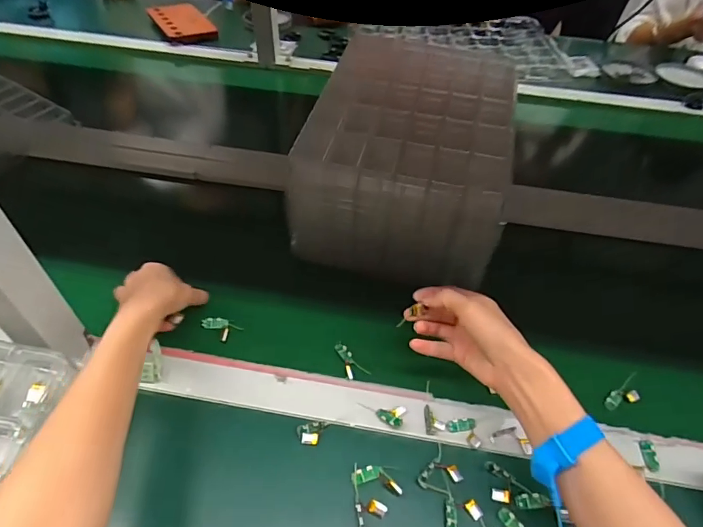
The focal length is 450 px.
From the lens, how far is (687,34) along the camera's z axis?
99.8 centimetres

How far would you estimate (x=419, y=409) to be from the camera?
0.45 m

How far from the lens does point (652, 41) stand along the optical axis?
1099 millimetres

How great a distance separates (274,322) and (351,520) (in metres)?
0.25

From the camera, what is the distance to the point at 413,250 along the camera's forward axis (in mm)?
550

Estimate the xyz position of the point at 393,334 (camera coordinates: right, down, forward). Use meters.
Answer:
(0.051, 0.085, 0.539)

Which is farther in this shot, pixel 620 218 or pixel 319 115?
pixel 620 218

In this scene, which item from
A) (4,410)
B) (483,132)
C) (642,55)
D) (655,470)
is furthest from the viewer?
(642,55)

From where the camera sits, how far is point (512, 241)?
4.188ft

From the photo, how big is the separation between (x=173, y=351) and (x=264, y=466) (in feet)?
0.52

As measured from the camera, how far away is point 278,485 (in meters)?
0.40

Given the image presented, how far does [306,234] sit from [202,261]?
1.758 feet

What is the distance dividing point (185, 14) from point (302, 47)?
269 millimetres

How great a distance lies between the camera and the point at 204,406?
1.482 ft

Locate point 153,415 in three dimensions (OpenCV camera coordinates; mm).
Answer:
(-210, 162, 477)

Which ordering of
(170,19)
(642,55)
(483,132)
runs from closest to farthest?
(483,132), (170,19), (642,55)

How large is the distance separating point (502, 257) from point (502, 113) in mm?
836

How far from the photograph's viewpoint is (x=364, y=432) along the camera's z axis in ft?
1.41

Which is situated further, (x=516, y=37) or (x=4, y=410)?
(x=516, y=37)

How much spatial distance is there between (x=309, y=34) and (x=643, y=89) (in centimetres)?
72.0

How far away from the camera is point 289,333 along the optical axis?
54.8 cm

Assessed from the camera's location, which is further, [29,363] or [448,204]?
[448,204]

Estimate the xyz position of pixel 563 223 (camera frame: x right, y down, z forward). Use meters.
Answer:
(0.546, -0.104, 1.156)
